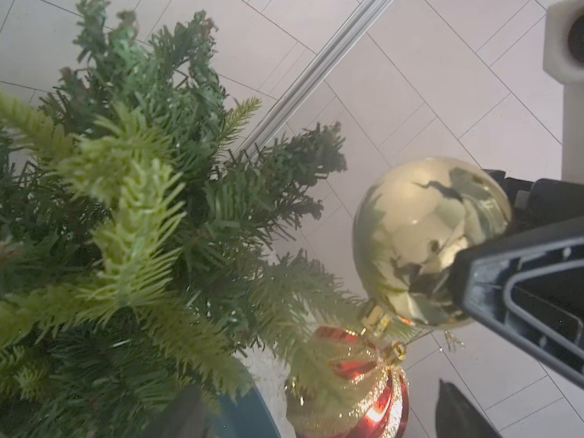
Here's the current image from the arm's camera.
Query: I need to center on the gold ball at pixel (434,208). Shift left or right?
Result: right
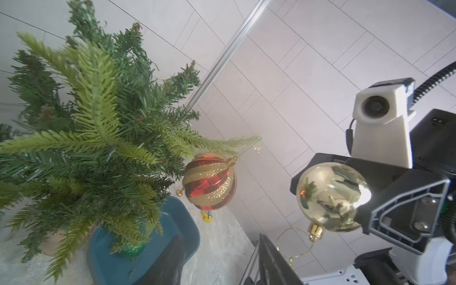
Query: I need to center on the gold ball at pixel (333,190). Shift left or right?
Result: right
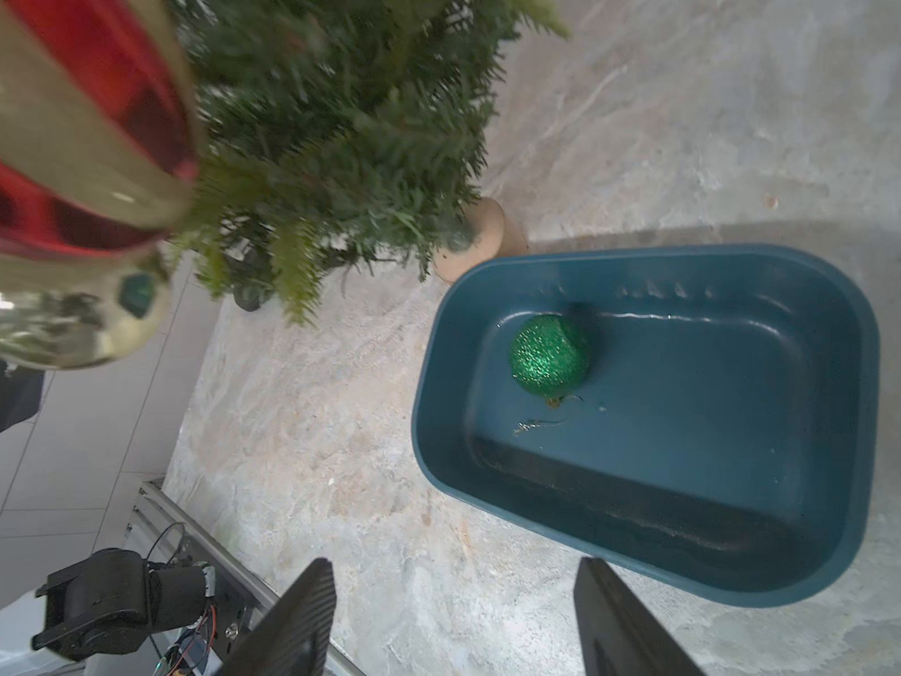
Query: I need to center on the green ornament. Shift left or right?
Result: right
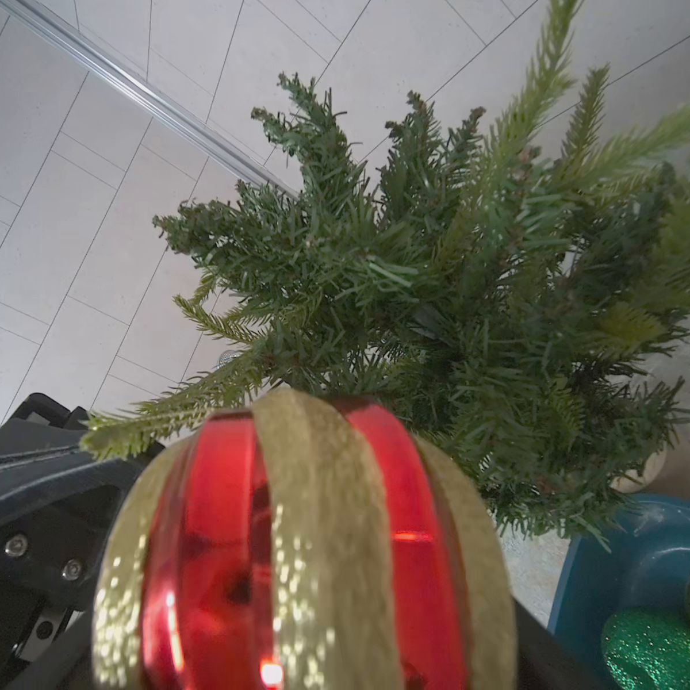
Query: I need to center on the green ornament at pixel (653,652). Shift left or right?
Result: right
